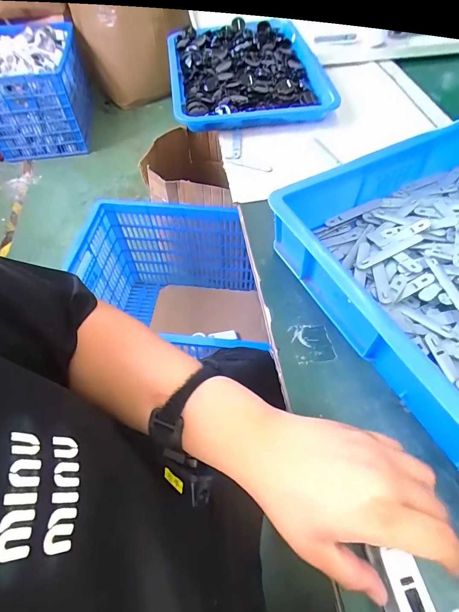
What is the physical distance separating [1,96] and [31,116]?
13.2cm

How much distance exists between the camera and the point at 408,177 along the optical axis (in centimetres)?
49.0

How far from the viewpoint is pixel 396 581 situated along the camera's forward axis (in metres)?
0.242

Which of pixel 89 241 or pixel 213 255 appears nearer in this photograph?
pixel 89 241

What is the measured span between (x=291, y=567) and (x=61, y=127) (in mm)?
2105

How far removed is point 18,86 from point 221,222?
120.9 cm

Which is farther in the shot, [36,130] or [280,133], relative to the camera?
[36,130]

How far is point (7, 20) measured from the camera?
5.269ft

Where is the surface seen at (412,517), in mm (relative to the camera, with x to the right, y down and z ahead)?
(114, 131, 206)

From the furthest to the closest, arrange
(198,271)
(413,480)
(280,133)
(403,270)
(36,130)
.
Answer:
(36,130) > (198,271) > (280,133) > (403,270) > (413,480)

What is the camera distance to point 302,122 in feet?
2.180

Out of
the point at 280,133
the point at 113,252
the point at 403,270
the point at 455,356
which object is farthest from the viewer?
the point at 113,252

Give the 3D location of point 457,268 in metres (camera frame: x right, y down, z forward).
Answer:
(0.266, -0.044, 0.386)

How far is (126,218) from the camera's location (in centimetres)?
109.2

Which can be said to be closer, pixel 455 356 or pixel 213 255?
pixel 455 356

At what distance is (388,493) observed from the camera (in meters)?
0.212

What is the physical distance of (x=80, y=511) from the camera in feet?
0.670

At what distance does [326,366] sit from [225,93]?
603mm

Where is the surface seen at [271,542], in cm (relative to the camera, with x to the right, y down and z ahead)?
(10.5, 59.7, 83.7)

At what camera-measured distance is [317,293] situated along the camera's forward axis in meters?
0.417

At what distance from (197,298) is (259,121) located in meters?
0.852

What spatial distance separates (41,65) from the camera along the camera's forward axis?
1.549 m

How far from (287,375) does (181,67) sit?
0.786 metres
